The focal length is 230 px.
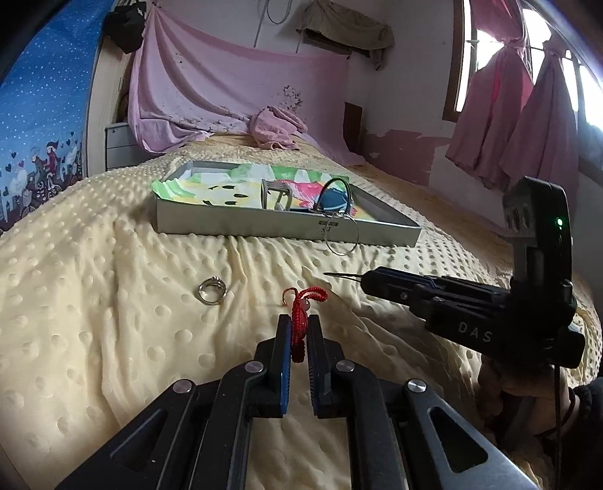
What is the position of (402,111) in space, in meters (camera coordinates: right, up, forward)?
(0.758, 1.099, 1.300)

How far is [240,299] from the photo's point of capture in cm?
16.1

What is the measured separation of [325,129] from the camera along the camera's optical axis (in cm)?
161.8

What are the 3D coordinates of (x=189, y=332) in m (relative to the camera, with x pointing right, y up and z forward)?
(-0.066, -0.042, 0.126)

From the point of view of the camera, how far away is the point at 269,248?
8.66 inches

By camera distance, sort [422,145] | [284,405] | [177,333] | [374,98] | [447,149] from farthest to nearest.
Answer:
[374,98], [422,145], [447,149], [177,333], [284,405]

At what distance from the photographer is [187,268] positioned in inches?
6.70

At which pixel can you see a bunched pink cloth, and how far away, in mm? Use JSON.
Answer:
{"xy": [276, 126], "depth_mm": 1171}

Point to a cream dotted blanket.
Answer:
(94, 320)

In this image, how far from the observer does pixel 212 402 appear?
0.064 meters

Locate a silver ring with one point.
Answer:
(212, 289)

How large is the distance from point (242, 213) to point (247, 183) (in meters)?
0.215

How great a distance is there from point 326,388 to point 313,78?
2.025 meters

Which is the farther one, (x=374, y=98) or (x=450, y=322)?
(x=374, y=98)

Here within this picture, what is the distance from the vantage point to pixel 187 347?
11.8 centimetres

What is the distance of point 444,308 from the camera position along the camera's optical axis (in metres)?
0.106

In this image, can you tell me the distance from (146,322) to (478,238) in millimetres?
1007

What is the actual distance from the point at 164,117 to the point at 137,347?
4.616 ft

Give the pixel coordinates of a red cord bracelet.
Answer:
(302, 313)

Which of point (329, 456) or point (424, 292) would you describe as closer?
point (329, 456)

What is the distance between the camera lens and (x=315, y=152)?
1194mm
